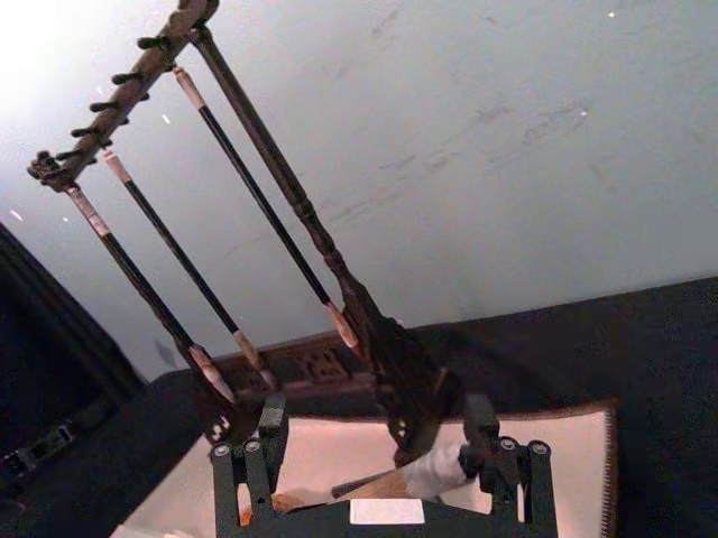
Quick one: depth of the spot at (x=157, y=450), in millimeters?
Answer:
Approximately 624 millimeters.
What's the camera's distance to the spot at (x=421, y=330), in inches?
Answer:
Approximately 20.0 inches.
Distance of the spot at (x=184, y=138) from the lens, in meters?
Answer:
Approximately 0.540 meters.
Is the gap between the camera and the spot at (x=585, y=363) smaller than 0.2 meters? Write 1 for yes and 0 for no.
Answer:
0
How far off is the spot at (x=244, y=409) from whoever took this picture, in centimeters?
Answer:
Approximately 49.5 centimeters.
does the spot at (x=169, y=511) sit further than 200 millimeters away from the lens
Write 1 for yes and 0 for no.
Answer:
1
